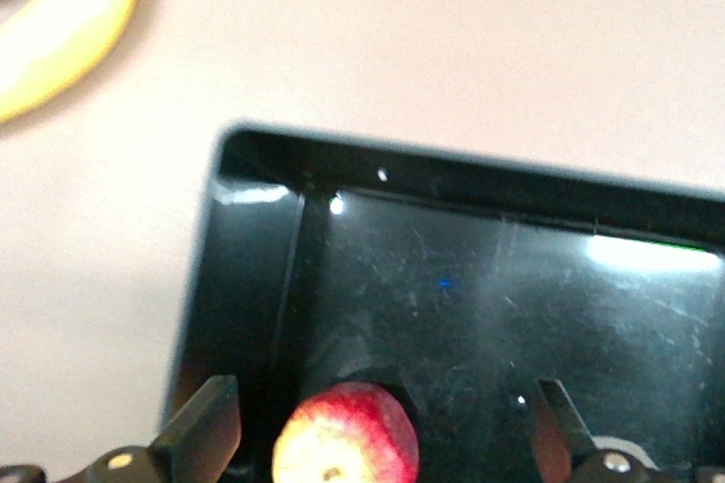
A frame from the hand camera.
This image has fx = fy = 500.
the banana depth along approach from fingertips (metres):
0.169
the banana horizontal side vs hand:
left
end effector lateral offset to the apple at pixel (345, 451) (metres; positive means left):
0.022
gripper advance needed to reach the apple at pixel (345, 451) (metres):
0.056
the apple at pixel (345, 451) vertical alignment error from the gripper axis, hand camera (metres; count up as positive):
-0.048
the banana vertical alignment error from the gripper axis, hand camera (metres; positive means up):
0.175
